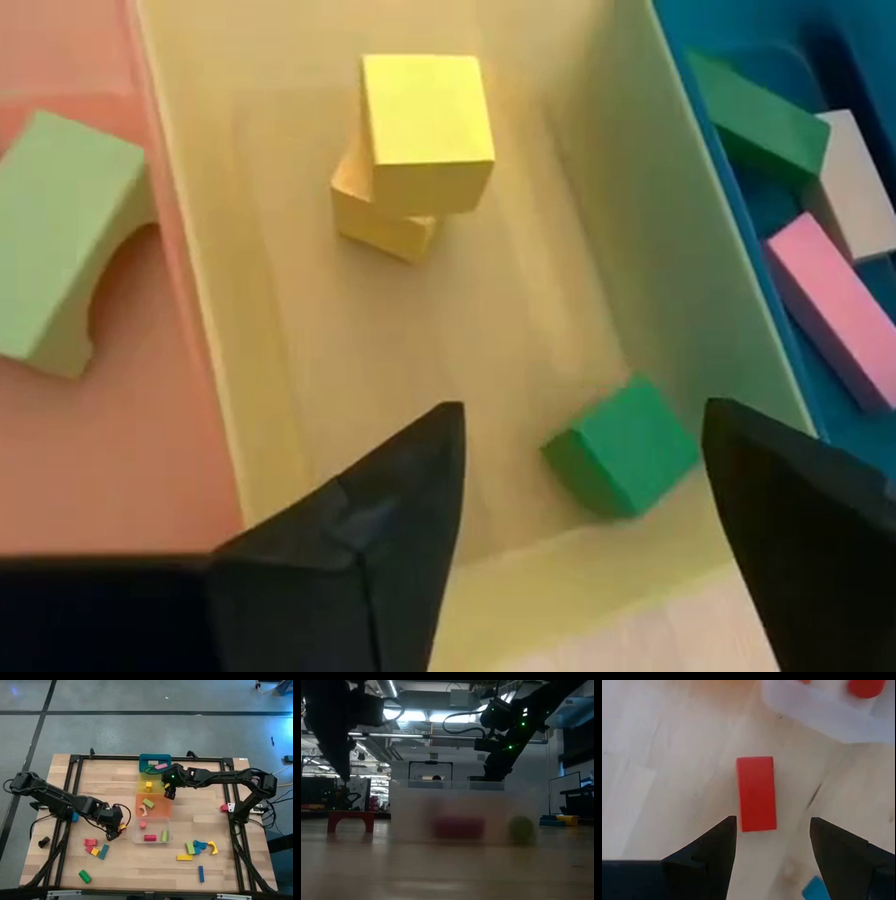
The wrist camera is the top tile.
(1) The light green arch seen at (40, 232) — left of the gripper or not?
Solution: yes
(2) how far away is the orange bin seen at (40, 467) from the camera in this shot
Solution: about 6.3 inches
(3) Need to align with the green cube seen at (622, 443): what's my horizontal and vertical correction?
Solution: right 0.7 inches, down 1.3 inches
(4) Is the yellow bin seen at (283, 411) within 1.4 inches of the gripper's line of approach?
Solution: no
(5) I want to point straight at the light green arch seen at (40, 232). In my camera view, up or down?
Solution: up
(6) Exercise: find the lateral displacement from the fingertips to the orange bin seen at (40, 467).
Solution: left 5.5 inches
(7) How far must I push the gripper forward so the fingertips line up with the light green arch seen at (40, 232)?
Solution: about 2.0 inches
